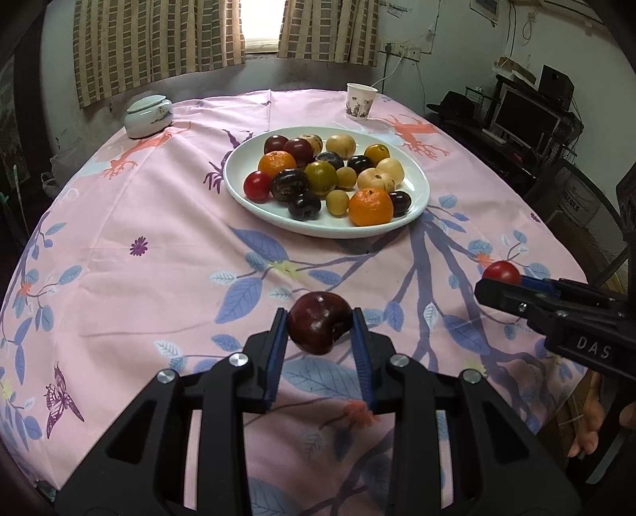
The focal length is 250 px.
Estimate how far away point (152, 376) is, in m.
0.130
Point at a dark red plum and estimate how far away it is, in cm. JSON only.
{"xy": [320, 328], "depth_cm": 10.4}
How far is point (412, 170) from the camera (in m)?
0.311
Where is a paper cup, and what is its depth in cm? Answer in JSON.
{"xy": [361, 101], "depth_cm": 47.1}
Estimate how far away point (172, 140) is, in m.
0.385
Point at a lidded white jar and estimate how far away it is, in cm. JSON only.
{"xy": [148, 117], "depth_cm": 40.6}
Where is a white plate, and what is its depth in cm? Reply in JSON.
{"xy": [417, 187], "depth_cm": 29.1}
